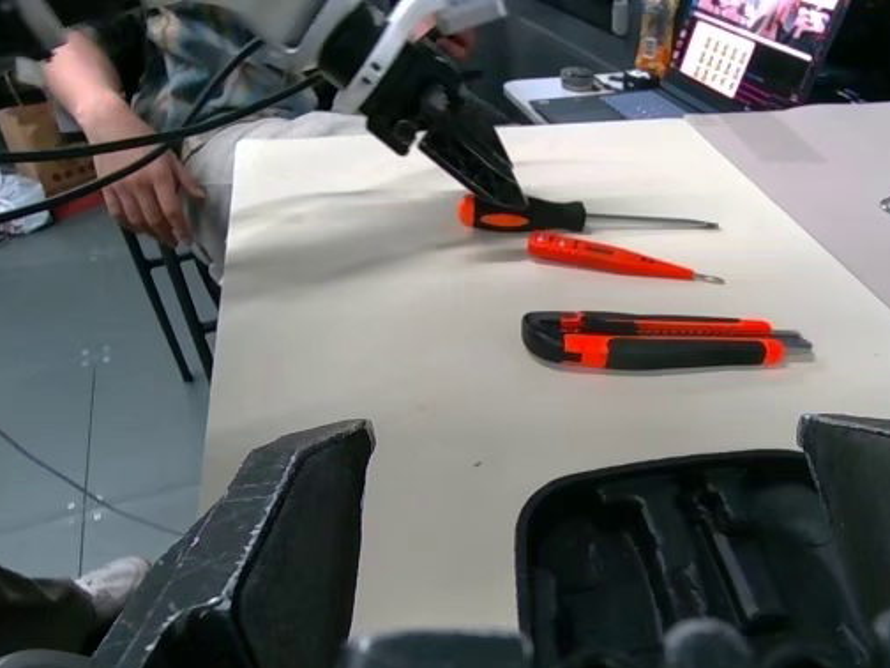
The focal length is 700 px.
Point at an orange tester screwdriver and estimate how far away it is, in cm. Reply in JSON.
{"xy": [555, 248], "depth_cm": 44.5}
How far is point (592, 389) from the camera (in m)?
0.365
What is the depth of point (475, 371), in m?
0.370
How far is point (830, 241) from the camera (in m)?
0.501
